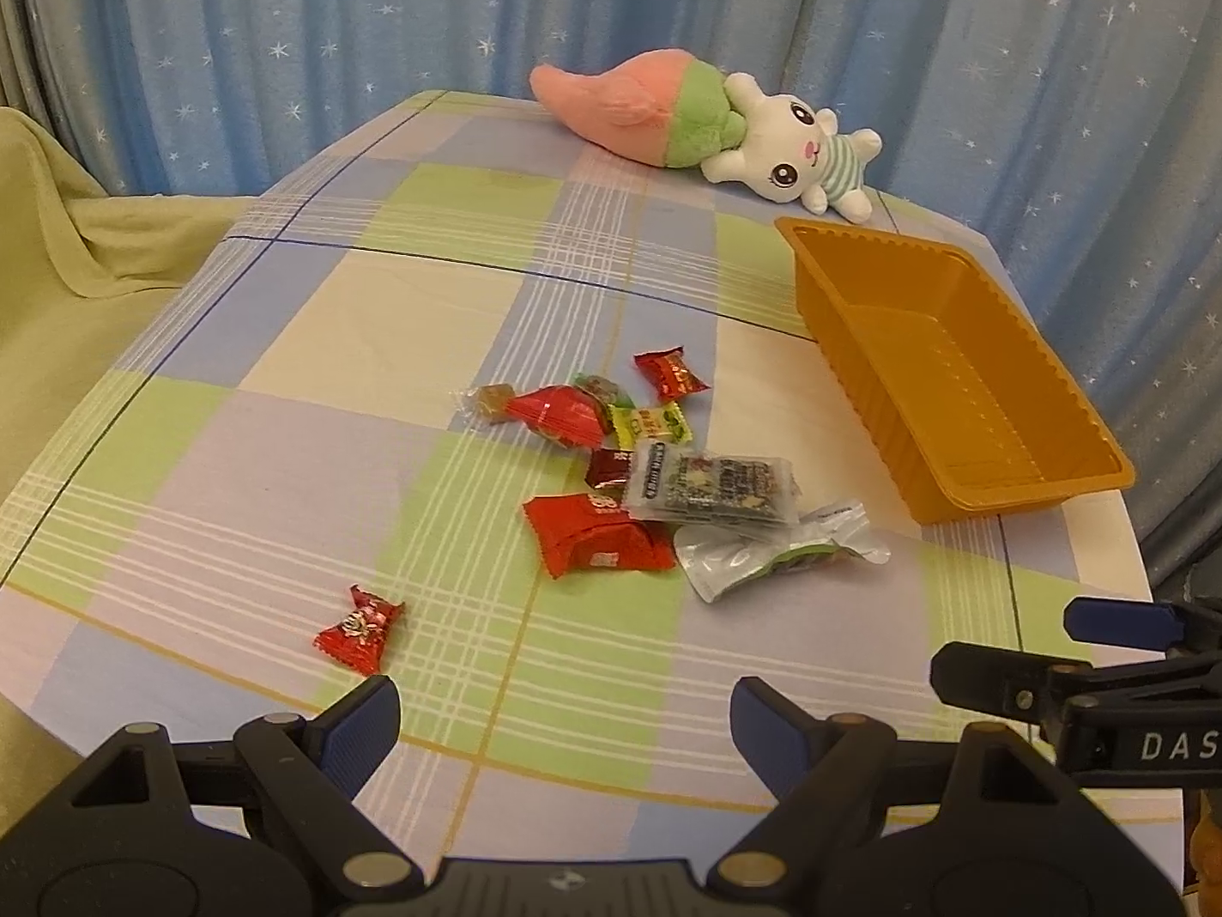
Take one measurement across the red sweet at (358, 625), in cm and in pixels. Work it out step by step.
Actual size ≈ 3.4 cm
Edges: (343, 664), (371, 593)
Size in pixels = √((371 − 343)² + (664 − 593)²) = 76 px
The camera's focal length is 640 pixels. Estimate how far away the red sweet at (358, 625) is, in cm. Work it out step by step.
Distance = focal length × actual size / size in pixels = 640 × 3.4 / 76 = 28.6 cm
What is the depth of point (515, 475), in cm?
34.8
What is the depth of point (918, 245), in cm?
44.7
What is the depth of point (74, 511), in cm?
30.2
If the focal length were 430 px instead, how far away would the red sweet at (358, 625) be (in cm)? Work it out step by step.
Distance = focal length × actual size / size in pixels = 430 × 3.4 / 76 = 19.2 cm
